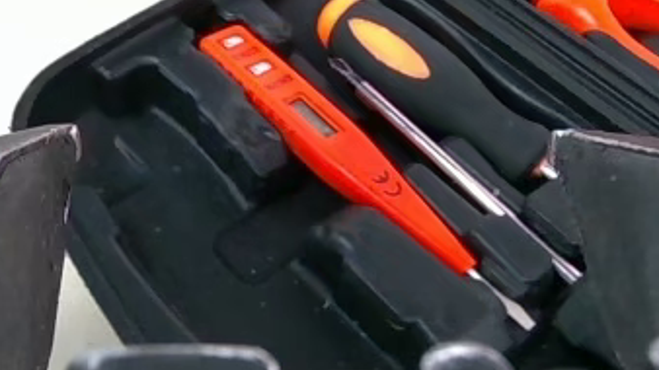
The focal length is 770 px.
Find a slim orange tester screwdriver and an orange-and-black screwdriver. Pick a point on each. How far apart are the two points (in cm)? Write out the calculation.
Slim orange tester screwdriver: at (309, 129), depth ≈ 21.6 cm
Orange-and-black screwdriver: at (426, 82), depth ≈ 22.5 cm
Difference in the image plane ≈ 3.7 cm
Depth difference = 22.5 − 21.6 = 0.9 cm
Straight-line distance = √(difference in the image plane² + depth difference²) = √(3.7² + 0.9²) = 3.8 cm
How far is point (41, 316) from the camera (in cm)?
8.5
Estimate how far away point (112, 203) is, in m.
0.211
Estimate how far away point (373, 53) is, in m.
0.233
